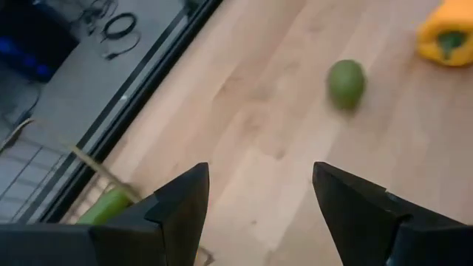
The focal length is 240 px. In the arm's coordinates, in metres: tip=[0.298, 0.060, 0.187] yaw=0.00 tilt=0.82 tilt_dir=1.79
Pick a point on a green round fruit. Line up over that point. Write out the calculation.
Green round fruit: pixel (345, 80)
Going straight down, the gripper lands at: (285, 221)
Offset right in the image ≈ 0.088 m
Offset up in the image ≈ 0.154 m
Image right, in the arm's axes = (cos(yaw), sin(yaw)) = (cos(0.00), sin(0.00)) = (1.000, 0.000)
Image up, in the arm's axes = (-sin(yaw), cos(yaw)) = (0.000, 1.000)
Move = offset right × image right + offset up × image up = 0.088 × (1.000, 0.000) + 0.154 × (0.000, 1.000) = (0.088, 0.154) m
Goal = tip + move = (0.298, 0.060) + (0.088, 0.154) = (0.386, 0.214) m
Distance to move = √(0.088² + 0.154²) = 0.177 m
Lined up before moving (within 0.02 m)? 0.177 ≥ 0.02, so no
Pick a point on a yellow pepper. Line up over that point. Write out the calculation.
Yellow pepper: pixel (446, 32)
Going straight down, the gripper lands at: (285, 221)
Offset right in the image ≈ 0.198 m
Offset up in the image ≈ 0.189 m
Image right, in the arm's axes = (cos(yaw), sin(yaw)) = (cos(0.00), sin(0.00)) = (1.000, 0.000)
Image up, in the arm's axes = (-sin(yaw), cos(yaw)) = (0.000, 1.000)
Move = offset right × image right + offset up × image up = 0.198 × (1.000, 0.000) + 0.189 × (0.000, 1.000) = (0.198, 0.189) m
Goal = tip + move = (0.298, 0.060) + (0.198, 0.189) = (0.496, 0.249) m
Distance to move = √(0.198² + 0.189²) = 0.274 m
Lined up before moving (within 0.02 m)? 0.274 ≥ 0.02, so no
